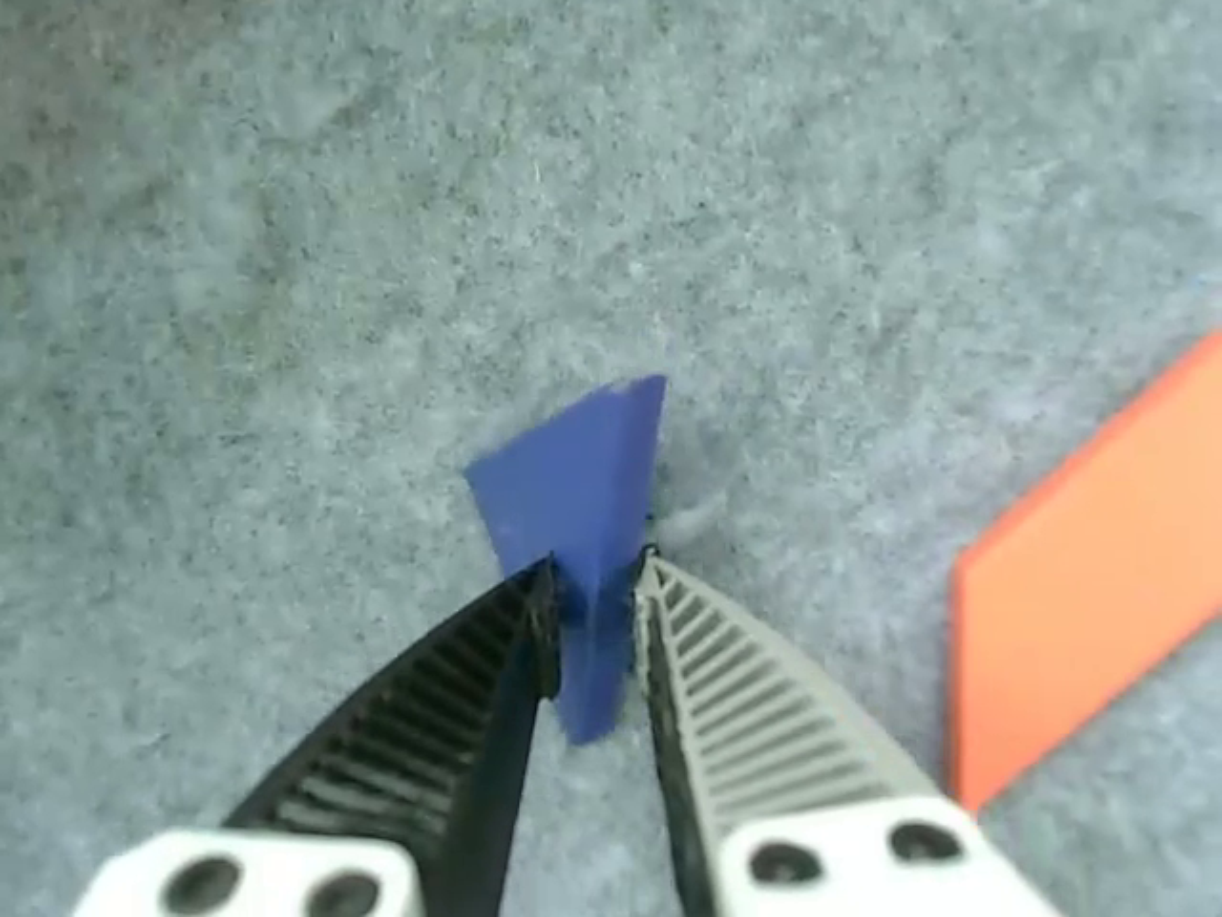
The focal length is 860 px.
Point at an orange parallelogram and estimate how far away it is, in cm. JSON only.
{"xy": [1096, 574], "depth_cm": 10.7}
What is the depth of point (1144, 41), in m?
0.100
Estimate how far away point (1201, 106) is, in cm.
10.0
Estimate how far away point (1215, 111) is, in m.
0.100
